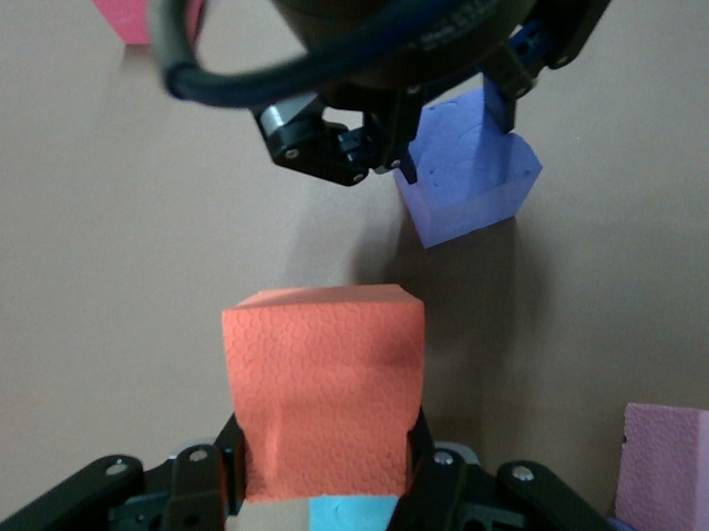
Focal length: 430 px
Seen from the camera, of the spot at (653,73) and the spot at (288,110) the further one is the spot at (653,73).
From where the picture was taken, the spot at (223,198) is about 0.299 meters away.
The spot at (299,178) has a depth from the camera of 0.298 meters.
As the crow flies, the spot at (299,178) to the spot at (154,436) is 0.189 meters.
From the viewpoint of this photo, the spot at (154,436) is 0.260 meters away.
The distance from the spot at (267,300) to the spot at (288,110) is 0.072 meters.
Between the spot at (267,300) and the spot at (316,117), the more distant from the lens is the spot at (316,117).
